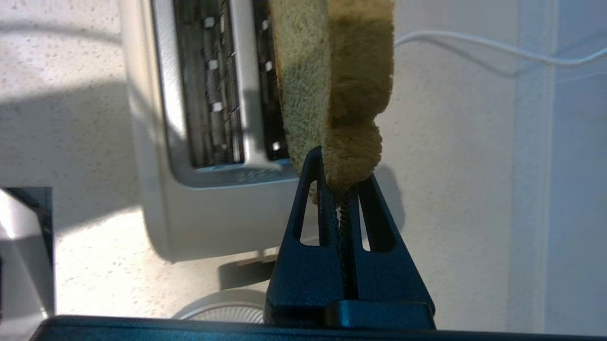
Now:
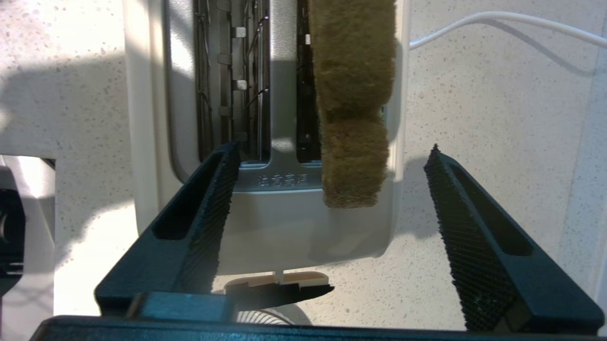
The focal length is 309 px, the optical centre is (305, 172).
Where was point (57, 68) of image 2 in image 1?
[51, 106]
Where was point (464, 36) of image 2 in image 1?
[404, 52]
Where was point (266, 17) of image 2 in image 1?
[233, 53]
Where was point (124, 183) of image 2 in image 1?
[117, 204]
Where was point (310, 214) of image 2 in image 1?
[281, 200]
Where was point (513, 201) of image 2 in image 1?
[465, 190]
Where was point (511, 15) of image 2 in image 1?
[441, 32]
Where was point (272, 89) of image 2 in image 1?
[243, 108]
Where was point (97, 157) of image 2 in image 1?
[91, 182]
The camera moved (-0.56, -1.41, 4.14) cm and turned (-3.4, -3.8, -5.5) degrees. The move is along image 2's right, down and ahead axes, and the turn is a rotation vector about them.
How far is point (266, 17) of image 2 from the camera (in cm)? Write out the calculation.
In image 1: (233, 53)
Lens distortion: small
Corrected for the turn = (233, 53) rotated by (3.4, 3.8, 5.5) degrees = (265, 28)
Disparity in y = 28 - 17 = 11 px
Pixels from centre = 28 - 172 = -144 px
Depth = (focal length * move down - pixels from centre * move ahead) / disparity = (309 * (-1.41) - (-144) * 4.14) / 11 = (-435.69 - (-596.16)) / 11 = 160.47 / 11 = 14.6 cm
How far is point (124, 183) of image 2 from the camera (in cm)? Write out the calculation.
In image 1: (117, 204)
Lens distortion: small
Corrected for the turn = (117, 204) rotated by (3.4, 3.8, 5.5) degrees = (143, 168)
Disparity in x = 143 - 124 = 19 px
Pixels from centre = 143 - 305 = -162 px
Depth = (focal length * move right - pixels from centre * move ahead) / disparity = (309 * (-0.56) - (-162) * 4.14) / 19 = (-173.04 - (-670.68)) / 19 = 497.64 / 19 = 26.2 cm
